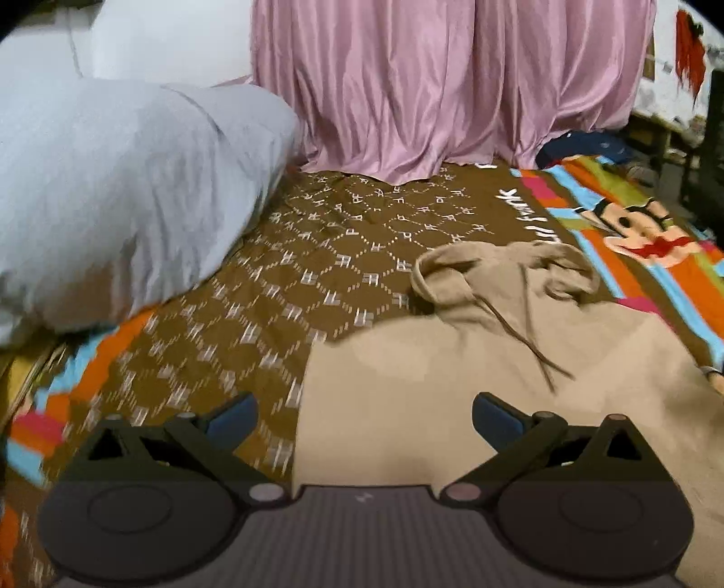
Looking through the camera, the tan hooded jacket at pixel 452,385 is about 37.5 cm away.
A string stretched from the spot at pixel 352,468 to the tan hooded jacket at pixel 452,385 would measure 15.1 cm.
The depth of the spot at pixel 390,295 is 53.3 cm.
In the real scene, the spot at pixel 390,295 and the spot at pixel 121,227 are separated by 45.9 cm, point to point.
